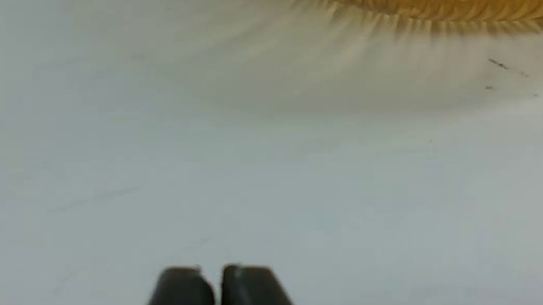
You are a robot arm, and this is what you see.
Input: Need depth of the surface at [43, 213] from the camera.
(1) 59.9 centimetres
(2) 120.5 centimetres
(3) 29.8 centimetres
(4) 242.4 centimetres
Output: (3)
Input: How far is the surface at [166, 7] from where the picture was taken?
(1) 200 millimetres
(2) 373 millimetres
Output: (2)
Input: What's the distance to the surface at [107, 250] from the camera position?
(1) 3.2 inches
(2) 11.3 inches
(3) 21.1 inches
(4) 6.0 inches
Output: (2)
